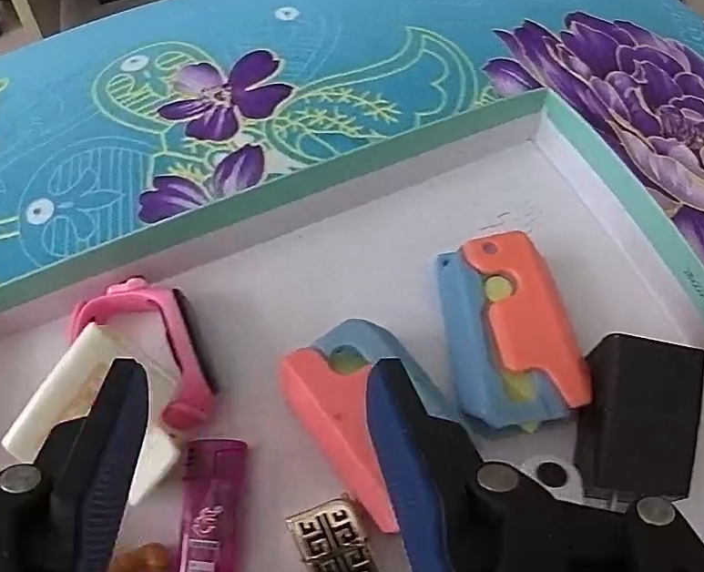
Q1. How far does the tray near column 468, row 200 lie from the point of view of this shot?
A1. In this image, the depth of the tray near column 468, row 200 is roughly 9.2 in.

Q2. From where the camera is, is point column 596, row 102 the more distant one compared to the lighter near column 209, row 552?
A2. Yes.

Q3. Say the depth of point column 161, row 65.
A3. The scene depth at point column 161, row 65 is 10.8 in.

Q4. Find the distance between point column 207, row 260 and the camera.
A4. Point column 207, row 260 is at a depth of 8.6 in.

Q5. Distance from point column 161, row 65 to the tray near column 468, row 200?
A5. The segment joining the tray near column 468, row 200 and point column 161, row 65 has a length of 7.0 in.

